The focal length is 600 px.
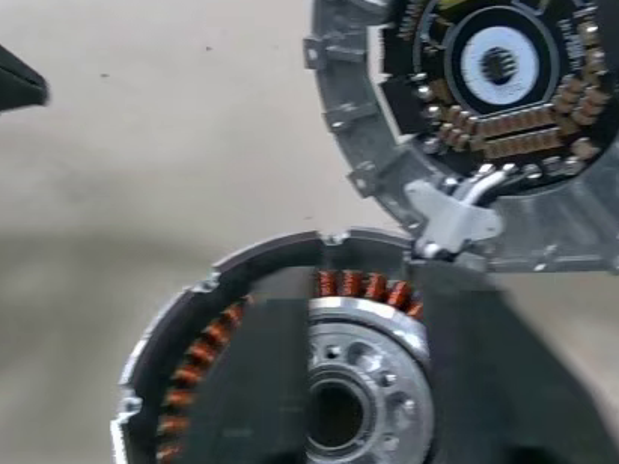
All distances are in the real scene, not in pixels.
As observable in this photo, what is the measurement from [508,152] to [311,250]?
47 millimetres

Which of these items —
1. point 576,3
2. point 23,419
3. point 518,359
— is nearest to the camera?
point 518,359

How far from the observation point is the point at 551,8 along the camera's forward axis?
4.18 inches

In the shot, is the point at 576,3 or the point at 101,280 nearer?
the point at 576,3

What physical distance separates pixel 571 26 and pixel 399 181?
4.9cm

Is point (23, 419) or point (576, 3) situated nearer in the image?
point (576, 3)

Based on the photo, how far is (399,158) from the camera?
0.450ft

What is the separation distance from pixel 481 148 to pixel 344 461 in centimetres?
7.1

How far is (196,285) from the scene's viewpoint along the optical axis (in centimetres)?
12.8

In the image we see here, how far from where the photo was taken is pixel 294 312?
8.4 centimetres

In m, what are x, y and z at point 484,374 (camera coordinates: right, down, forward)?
(0.021, 0.017, 0.072)

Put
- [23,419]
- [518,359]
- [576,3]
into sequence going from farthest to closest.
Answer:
[23,419]
[576,3]
[518,359]

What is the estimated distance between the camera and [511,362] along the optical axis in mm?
72

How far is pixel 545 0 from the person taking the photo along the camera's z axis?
0.11 metres

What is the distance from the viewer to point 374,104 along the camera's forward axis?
0.446 ft

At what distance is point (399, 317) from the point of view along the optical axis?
0.12 meters

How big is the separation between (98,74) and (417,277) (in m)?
0.20

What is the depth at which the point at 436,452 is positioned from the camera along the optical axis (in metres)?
0.12

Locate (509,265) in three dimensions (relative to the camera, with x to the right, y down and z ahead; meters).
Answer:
(0.044, 0.007, 0.129)

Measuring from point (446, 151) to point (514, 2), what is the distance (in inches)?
1.35

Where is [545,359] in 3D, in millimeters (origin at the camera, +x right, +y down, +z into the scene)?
(30, 16, 74)

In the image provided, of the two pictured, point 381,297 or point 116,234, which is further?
point 116,234

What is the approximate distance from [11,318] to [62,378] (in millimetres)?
30
